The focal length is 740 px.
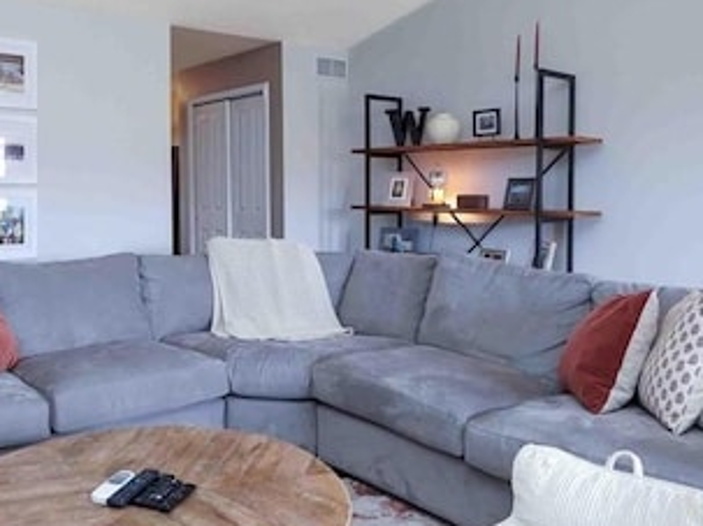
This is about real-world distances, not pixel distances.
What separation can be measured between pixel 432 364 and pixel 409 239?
2.65 m

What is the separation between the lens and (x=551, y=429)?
2239 millimetres

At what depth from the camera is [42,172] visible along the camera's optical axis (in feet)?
13.8

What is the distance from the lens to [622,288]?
2.90m

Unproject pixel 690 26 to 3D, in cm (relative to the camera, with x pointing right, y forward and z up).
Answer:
(177, 430, 126)

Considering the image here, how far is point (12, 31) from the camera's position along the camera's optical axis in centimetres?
404

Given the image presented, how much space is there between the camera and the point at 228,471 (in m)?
1.81

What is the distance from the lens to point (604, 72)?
182 inches

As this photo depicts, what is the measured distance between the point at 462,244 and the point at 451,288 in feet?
6.51

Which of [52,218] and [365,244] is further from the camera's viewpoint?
[365,244]

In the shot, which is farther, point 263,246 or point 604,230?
point 604,230

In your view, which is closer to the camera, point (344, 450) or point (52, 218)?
point (344, 450)

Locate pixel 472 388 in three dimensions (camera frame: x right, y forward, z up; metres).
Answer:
(0.40, 2.62, -0.43)

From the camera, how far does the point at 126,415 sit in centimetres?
267

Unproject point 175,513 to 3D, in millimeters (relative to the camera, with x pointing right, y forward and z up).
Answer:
(-386, 1564, -546)

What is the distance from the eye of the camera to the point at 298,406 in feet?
10.1

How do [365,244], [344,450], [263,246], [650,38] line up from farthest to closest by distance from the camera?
[365,244], [650,38], [263,246], [344,450]

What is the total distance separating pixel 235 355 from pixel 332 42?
344cm

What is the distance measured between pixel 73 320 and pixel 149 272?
506 mm

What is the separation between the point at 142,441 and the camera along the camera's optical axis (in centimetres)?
199

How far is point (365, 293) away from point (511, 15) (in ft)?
7.68

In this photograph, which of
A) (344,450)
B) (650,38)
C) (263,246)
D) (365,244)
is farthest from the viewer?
(365,244)

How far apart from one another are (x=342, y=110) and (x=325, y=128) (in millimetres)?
232
